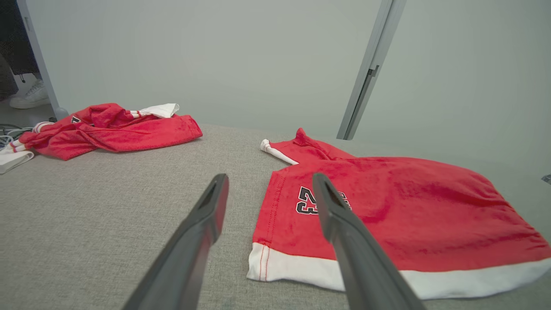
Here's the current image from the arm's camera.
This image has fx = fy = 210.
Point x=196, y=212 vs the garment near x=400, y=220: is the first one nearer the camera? Yes.
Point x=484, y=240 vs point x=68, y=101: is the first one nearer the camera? Yes.
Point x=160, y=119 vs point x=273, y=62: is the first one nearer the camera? Yes.
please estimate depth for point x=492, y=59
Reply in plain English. Depth: 63.6 cm.
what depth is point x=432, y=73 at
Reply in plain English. 66.7 cm.
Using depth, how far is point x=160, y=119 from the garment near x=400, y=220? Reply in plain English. My estimate is 38.6 cm.
